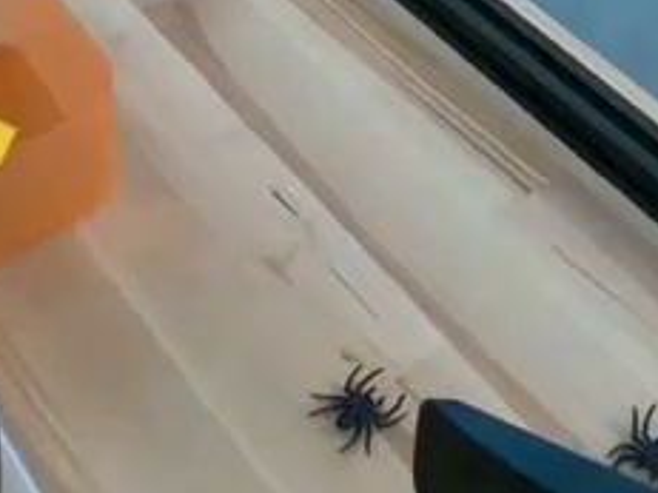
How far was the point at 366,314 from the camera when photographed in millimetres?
364

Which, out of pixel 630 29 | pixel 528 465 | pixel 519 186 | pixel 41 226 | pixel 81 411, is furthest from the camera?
pixel 630 29

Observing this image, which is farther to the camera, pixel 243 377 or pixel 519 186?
pixel 519 186

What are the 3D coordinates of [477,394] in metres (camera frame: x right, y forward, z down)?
(0.051, 0.350, 0.054)

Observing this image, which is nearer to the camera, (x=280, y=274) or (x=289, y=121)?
(x=280, y=274)

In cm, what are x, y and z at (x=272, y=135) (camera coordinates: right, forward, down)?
(-2.6, 40.4, -4.8)

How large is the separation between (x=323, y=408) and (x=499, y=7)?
0.191 m

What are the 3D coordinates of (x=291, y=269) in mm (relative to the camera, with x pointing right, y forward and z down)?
(-16, 372, 9)

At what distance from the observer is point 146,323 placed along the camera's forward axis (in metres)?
0.356

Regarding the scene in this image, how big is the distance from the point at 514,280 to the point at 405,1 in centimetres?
14.4

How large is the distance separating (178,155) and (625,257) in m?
0.181

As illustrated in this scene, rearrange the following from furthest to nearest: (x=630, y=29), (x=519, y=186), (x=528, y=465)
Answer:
1. (x=630, y=29)
2. (x=519, y=186)
3. (x=528, y=465)

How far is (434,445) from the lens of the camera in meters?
0.105

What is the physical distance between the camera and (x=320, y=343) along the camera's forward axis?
356 mm

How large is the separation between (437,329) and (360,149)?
0.087 m

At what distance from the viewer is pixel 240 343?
0.354 metres

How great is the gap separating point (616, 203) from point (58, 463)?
9.40 inches

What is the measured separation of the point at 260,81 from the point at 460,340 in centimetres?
14.6

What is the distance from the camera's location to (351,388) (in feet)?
1.140

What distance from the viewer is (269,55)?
0.426 metres

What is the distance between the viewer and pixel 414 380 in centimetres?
35.1

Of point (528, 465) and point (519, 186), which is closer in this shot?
point (528, 465)

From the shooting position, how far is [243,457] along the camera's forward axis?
0.332 meters
